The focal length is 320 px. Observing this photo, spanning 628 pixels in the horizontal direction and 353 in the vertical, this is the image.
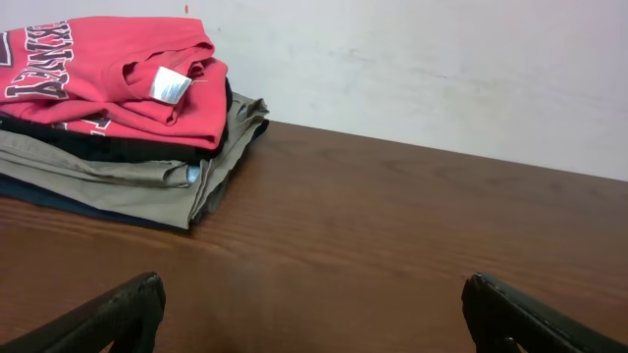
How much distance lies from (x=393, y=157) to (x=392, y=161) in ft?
0.070

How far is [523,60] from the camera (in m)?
0.582

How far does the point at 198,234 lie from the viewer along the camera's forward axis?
1.103ft

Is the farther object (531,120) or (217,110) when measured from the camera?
(531,120)

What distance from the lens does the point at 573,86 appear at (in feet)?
1.991

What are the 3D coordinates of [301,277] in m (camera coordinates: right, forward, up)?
(-0.014, 0.303, -0.096)

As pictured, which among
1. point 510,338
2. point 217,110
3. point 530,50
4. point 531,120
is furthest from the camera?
point 531,120

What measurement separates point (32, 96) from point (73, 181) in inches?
3.74

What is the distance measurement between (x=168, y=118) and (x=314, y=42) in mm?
318

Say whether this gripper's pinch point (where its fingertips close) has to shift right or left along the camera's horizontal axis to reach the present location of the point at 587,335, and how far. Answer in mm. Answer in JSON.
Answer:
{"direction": "right", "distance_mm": 54}

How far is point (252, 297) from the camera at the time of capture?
0.281 m

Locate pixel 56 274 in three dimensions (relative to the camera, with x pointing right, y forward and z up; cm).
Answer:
(-22.2, 26.9, -8.3)

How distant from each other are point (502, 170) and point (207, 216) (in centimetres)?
55.9

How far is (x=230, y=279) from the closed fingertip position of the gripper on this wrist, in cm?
22.0

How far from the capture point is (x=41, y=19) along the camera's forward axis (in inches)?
20.56

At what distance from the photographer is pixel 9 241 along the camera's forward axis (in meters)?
0.289

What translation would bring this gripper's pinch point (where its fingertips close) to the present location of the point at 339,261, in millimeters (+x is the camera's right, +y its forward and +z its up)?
(24, 233, -53)

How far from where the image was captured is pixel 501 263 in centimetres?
37.1

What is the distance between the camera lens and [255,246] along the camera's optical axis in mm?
334

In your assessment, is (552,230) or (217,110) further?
(552,230)

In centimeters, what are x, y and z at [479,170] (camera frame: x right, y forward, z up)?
(31.0, 60.3, 1.3)

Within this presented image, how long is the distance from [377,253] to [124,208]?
0.268 m

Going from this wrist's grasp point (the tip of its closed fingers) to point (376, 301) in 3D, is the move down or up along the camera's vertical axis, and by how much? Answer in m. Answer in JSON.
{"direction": "down", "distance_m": 0.082}

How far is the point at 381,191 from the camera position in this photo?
474mm

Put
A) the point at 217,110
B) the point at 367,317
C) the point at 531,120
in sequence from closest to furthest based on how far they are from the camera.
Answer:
the point at 367,317 < the point at 217,110 < the point at 531,120

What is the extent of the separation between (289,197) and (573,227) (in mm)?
424

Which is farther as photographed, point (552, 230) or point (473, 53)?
point (473, 53)
